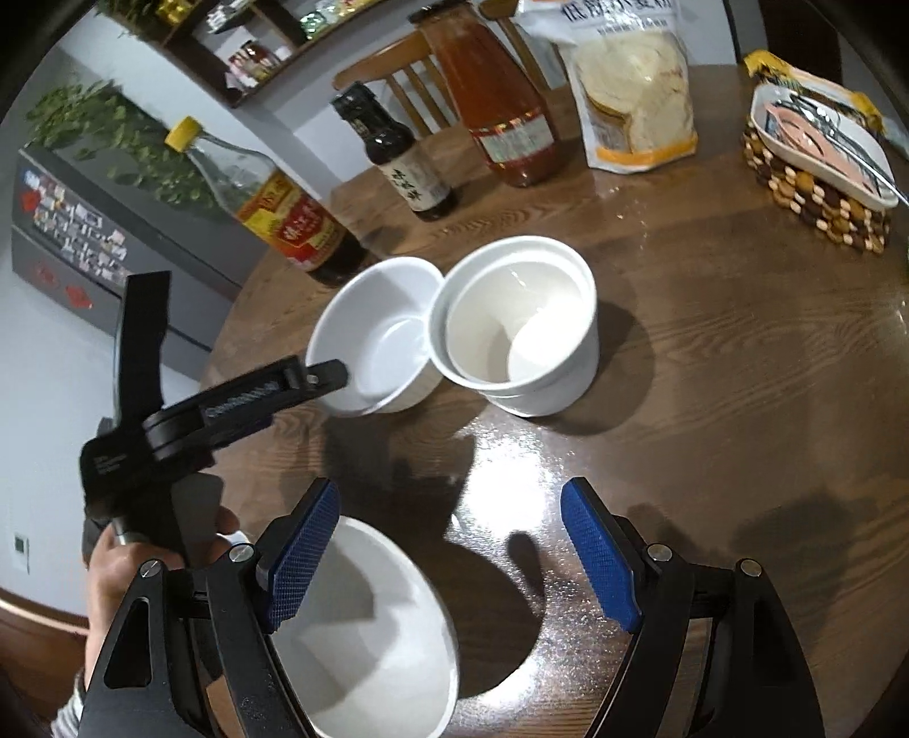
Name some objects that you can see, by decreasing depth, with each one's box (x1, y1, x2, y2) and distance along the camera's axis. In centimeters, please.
- white bowl: [305, 257, 442, 416]; 26.9 cm
- small dark glass bottle: [332, 82, 457, 221]; 24.1 cm
- soy sauce bottle: [165, 117, 368, 287]; 22.9 cm
- white ceramic cup: [428, 236, 599, 417]; 21.4 cm
- white bowl: [446, 253, 588, 384]; 21.2 cm

